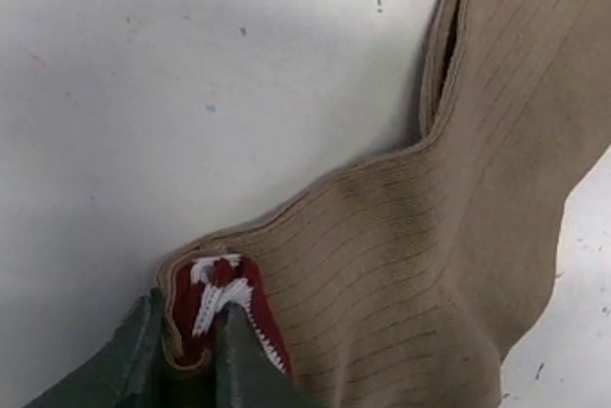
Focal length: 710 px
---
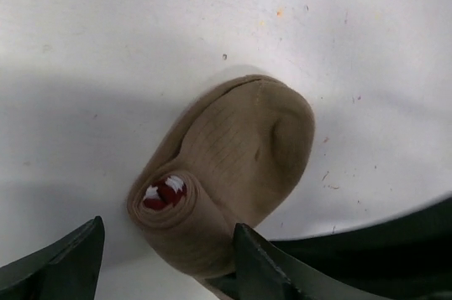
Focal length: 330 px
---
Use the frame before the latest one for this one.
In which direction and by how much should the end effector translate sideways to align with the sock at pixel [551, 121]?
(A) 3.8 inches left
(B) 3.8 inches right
(B)
